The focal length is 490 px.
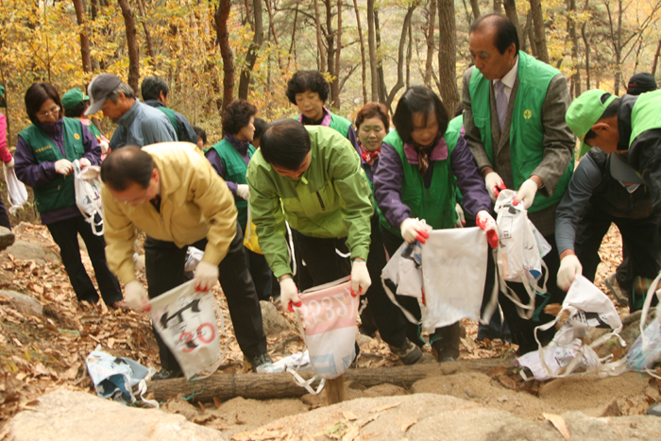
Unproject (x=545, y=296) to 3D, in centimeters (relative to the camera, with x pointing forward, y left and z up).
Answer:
(331, -146, -52)

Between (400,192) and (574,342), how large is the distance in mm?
1408

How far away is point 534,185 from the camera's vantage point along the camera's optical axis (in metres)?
2.92

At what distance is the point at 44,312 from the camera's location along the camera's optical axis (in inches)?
171

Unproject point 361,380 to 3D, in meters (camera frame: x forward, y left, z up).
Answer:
(3.49, -0.22, -1.15)

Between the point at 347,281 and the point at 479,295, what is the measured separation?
878 mm

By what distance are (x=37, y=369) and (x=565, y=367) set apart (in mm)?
3380

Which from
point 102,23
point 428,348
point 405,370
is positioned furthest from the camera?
point 102,23

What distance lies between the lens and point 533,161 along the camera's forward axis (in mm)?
3162

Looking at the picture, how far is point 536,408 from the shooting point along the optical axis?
2816mm

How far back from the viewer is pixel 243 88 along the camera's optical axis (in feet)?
24.8

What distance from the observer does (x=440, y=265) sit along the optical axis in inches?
122

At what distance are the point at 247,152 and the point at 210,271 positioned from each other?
6.99ft

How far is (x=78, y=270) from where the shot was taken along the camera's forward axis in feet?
15.2

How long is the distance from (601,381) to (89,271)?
5996mm

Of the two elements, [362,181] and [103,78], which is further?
[103,78]

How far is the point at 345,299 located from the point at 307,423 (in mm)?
720

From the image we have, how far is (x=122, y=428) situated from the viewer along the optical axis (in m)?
2.47

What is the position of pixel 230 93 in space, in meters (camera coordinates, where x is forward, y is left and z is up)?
(6.75, 1.38, 1.76)

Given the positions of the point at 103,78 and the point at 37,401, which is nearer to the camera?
the point at 37,401

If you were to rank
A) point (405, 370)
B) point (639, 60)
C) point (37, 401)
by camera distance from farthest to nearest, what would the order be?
point (639, 60), point (405, 370), point (37, 401)

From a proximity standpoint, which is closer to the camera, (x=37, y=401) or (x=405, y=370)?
(x=37, y=401)

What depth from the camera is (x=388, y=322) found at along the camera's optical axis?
3662 mm
